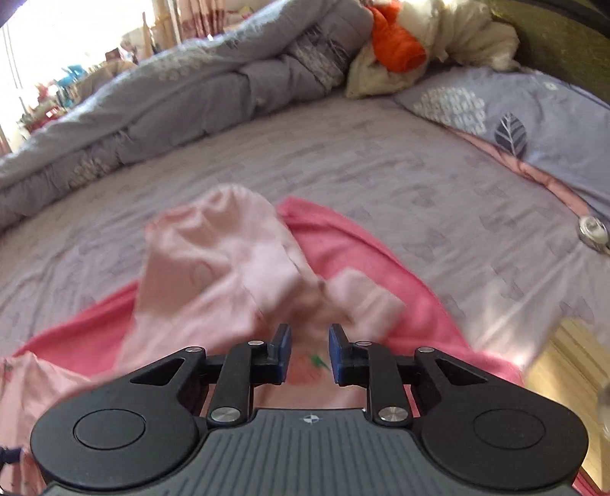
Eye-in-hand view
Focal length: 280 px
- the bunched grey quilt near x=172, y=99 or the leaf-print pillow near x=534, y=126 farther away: the bunched grey quilt
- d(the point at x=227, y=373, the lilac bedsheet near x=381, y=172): 0.41 m
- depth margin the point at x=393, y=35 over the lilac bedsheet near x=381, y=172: 0.12 m
